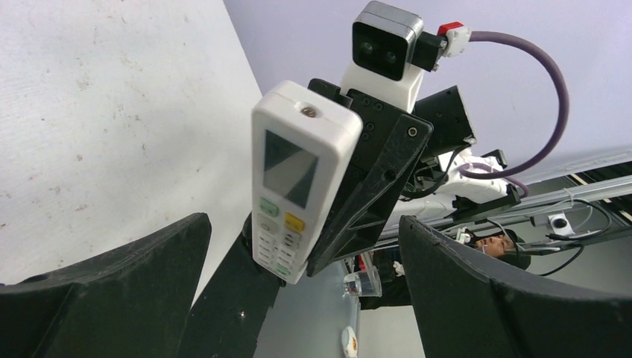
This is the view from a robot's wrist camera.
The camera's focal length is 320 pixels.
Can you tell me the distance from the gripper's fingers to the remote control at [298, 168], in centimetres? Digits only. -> 3.6
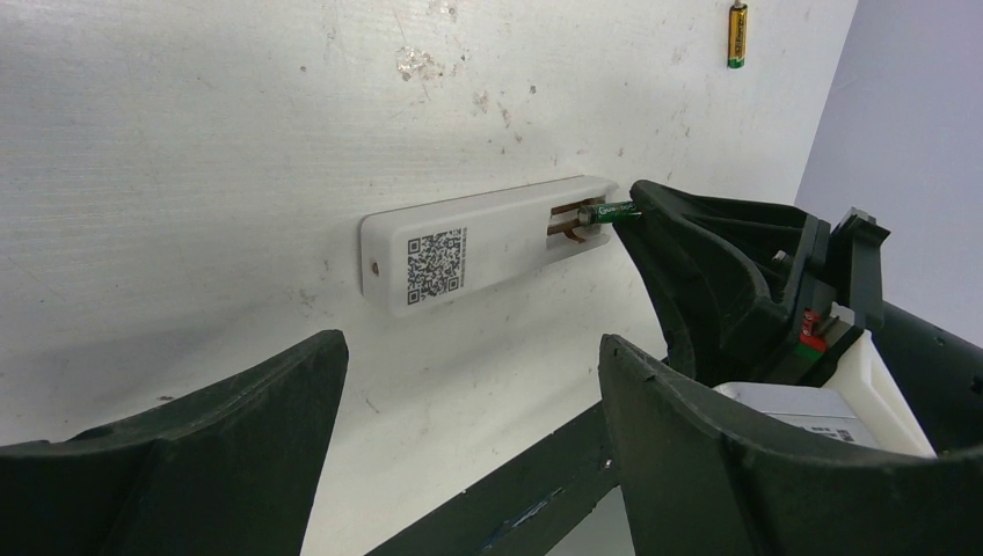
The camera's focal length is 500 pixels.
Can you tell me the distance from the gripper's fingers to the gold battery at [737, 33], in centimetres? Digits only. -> 33.5
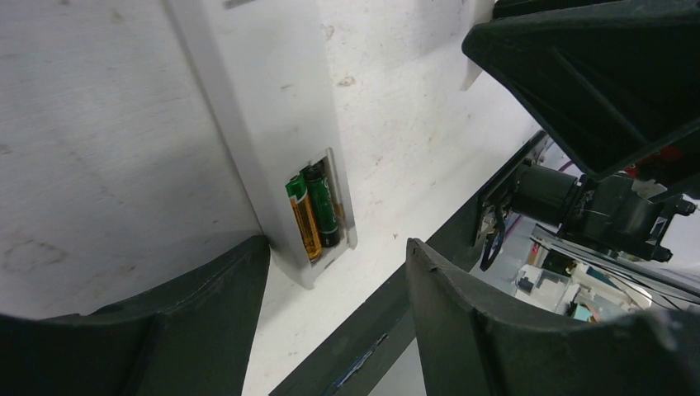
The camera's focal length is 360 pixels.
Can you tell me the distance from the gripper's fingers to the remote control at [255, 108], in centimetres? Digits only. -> 6.9
